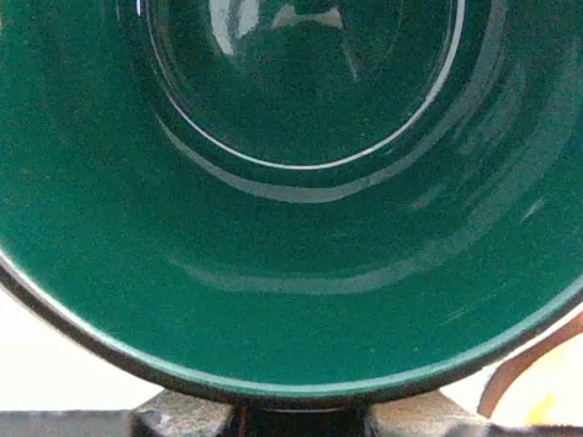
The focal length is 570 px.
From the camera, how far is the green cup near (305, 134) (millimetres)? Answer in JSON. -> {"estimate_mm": 154}
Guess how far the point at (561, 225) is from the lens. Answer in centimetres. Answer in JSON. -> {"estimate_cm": 9}
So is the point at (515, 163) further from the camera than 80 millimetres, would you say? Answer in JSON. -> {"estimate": true}
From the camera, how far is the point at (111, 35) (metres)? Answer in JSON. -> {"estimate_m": 0.14}
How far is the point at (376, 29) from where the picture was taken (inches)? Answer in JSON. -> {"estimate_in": 6}
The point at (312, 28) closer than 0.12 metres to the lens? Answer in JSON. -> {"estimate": false}
